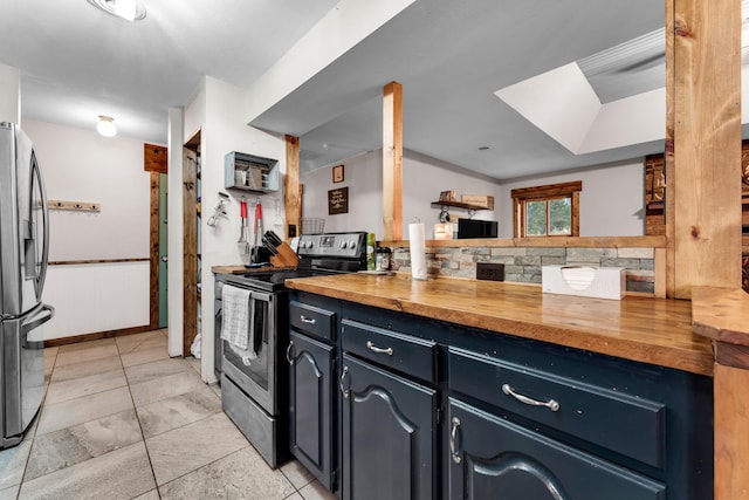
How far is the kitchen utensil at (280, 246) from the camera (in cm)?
251.0
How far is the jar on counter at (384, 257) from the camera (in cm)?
183.5
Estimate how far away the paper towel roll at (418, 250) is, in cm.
154.1
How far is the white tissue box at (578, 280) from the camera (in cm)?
103.6
